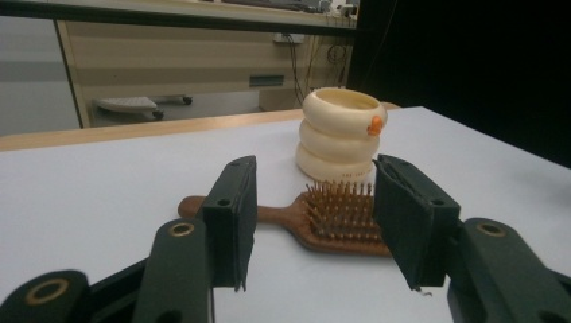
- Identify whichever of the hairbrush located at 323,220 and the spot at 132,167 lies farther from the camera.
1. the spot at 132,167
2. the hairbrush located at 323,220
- 1
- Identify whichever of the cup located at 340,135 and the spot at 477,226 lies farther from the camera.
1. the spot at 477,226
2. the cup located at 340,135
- 2
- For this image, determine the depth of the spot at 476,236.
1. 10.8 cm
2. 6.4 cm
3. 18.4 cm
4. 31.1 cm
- 2
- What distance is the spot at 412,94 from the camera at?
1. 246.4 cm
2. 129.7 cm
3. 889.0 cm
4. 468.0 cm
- 2
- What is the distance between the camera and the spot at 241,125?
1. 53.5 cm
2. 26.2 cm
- 1
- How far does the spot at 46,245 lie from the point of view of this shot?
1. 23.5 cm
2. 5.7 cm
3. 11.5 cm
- 1
